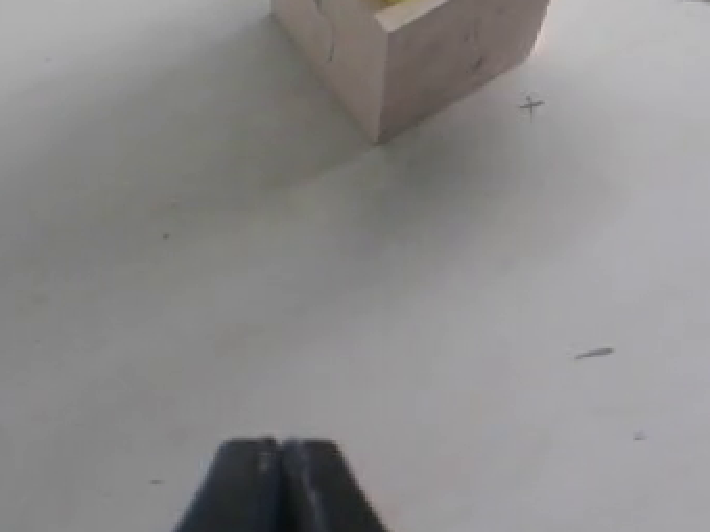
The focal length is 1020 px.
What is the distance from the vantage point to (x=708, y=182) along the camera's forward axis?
41.2 cm

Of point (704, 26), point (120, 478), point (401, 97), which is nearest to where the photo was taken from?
point (120, 478)

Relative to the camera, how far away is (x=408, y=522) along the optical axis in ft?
1.17

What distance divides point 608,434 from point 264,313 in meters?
0.13

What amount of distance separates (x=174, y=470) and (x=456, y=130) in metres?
0.17

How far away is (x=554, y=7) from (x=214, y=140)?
15.6 centimetres

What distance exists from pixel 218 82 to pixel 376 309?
0.393 ft

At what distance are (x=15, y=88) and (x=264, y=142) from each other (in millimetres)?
108

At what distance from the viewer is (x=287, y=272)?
392 millimetres

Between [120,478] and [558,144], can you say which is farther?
[558,144]

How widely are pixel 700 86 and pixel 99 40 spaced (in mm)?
249

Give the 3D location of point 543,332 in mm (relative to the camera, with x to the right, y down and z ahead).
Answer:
(69, 24, 385)

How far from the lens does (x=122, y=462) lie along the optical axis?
1.187 feet

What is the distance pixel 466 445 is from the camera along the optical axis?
36.8 cm

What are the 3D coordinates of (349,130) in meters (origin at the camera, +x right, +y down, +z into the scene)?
(-0.002, -0.055, 0.417)

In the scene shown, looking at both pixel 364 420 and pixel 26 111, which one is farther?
pixel 26 111

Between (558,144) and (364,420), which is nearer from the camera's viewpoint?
(364,420)

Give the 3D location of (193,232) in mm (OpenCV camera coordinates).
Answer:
(-63, -13, 397)

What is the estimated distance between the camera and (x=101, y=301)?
385 millimetres

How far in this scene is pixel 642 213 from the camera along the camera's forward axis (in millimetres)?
406

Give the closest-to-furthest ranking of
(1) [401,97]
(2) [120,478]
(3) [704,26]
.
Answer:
(2) [120,478] < (1) [401,97] < (3) [704,26]

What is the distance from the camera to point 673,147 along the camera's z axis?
1.370ft

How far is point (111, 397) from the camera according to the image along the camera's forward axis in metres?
0.37
